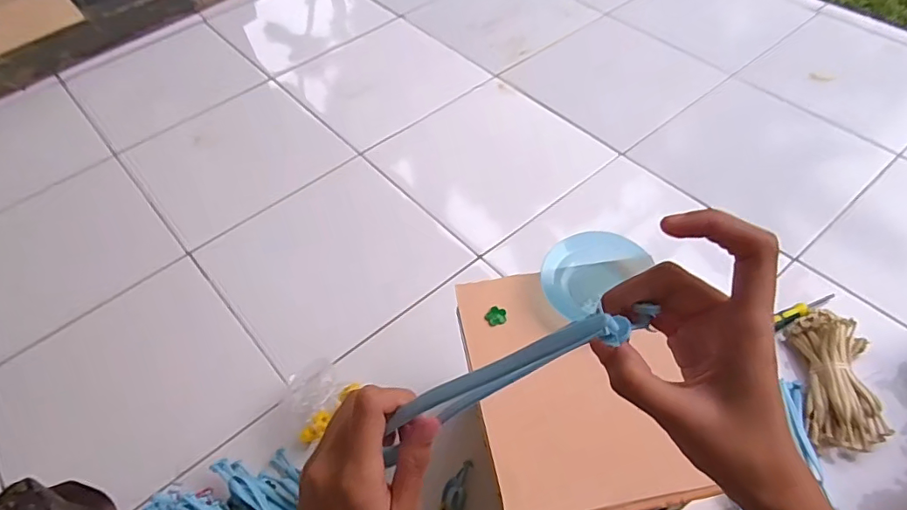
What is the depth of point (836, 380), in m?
0.734
